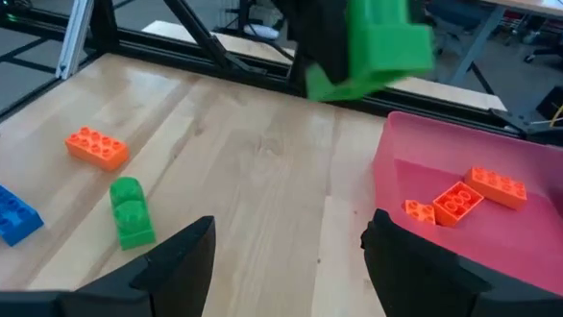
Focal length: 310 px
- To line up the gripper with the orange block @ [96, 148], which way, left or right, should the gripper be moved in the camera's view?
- left
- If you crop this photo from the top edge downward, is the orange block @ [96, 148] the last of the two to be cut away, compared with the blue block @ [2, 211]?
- no
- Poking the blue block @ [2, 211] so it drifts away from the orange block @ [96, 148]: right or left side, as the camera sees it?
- right
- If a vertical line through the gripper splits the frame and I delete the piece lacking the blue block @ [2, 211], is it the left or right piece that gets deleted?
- right
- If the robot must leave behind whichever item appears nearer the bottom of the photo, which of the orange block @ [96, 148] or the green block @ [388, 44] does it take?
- the green block
